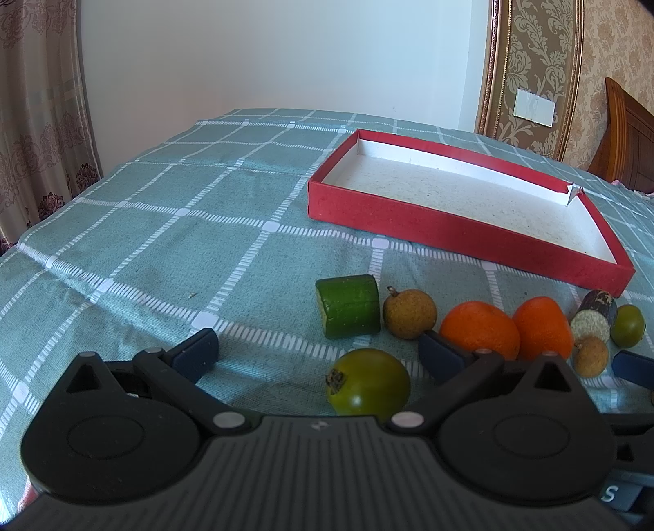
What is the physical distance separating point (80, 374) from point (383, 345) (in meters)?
0.139

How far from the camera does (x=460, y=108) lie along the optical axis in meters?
0.766

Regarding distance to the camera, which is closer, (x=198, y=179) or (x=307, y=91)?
(x=198, y=179)

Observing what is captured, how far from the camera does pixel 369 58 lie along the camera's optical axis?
0.686m

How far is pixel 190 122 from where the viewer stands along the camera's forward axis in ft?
2.535

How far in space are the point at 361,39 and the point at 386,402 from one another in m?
0.849

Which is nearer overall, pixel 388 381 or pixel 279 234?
pixel 388 381

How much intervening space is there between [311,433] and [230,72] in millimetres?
879

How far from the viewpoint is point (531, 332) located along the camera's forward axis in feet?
0.401

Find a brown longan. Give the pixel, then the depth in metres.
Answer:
[409, 313], 0.145 metres

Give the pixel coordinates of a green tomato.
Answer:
(628, 326)

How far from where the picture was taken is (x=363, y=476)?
0.139 ft

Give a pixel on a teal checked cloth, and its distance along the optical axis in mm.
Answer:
[164,229], 234 mm

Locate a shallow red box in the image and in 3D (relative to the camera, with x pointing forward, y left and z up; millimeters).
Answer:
(450, 229), at (207, -95, 22)

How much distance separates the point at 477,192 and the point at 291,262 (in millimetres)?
236

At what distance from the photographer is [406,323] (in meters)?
0.146

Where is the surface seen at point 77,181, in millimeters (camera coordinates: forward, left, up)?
(754, 802, 259)

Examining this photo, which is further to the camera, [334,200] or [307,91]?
[307,91]

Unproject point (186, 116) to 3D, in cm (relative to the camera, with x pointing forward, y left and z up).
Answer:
(76.0, 38.8, 41.8)

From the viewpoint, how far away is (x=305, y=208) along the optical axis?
266mm

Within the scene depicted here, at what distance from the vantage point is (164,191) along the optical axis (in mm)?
289
